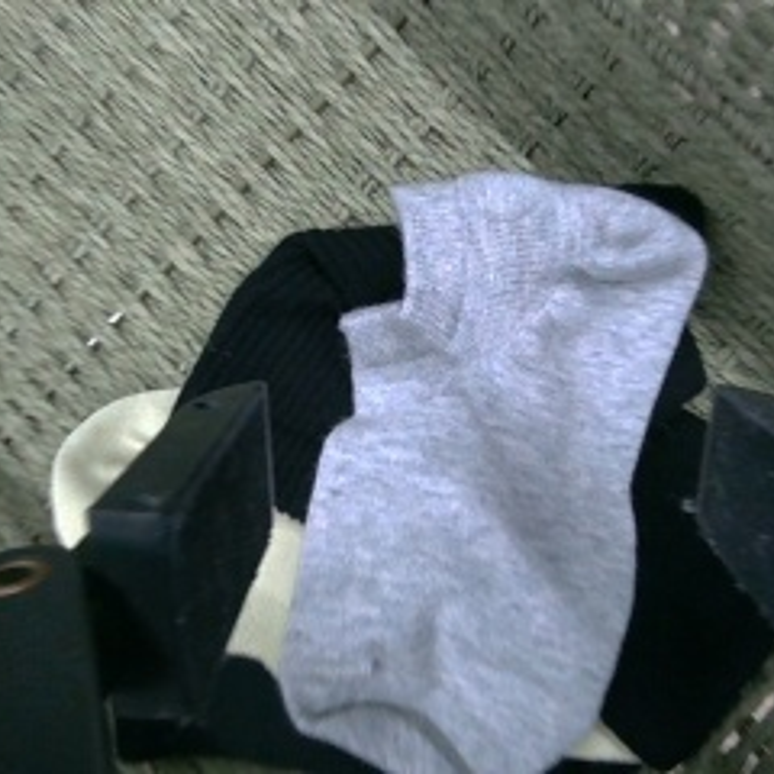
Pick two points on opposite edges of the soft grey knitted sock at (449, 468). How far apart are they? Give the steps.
Real size ~ 6.9 cm
Opposite edges: (327, 442), (629, 508)
Apparent size = sqrt((629 - 327)**2 + (508 - 442)**2) = 309 px
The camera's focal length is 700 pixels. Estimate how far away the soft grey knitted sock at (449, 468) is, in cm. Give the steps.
Depth = focal length * real size / apparent size = 700 * 6.9 / 309 = 15.6 cm
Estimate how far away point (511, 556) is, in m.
0.152
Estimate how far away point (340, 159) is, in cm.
19.4
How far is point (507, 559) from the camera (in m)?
0.152
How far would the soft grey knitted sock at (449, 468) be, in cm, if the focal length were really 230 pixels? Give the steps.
Depth = focal length * real size / apparent size = 230 * 6.9 / 309 = 5.1 cm
